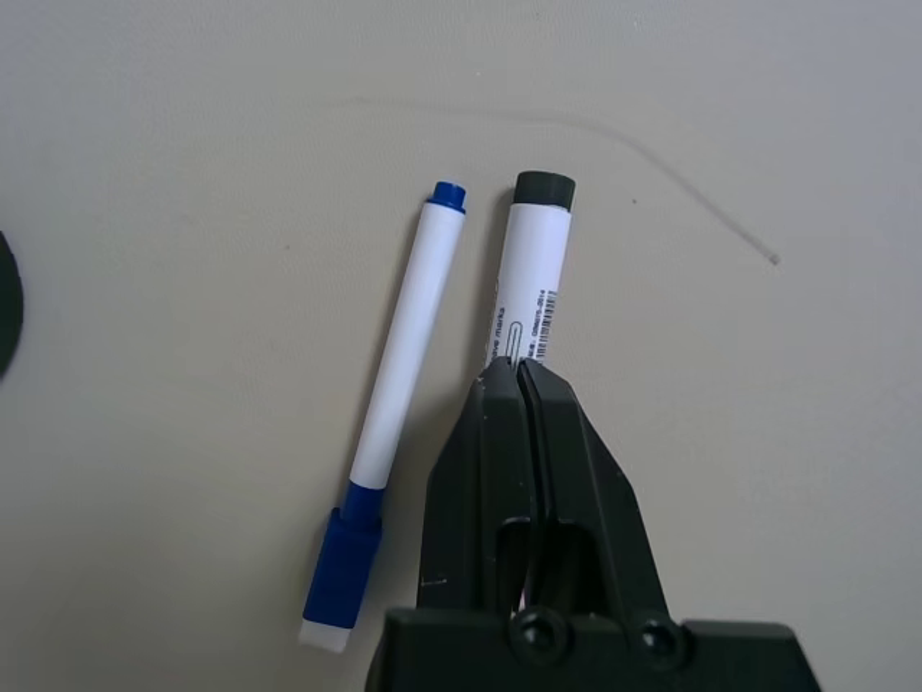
Prompt: need width of the black-capped marker at pixel 532,280
Use centimeters.
Response: 1.4cm.

Prompt: How long is the black-capped marker at pixel 532,280 from one end to the other? Use centimeters.
Response: 4.4cm.

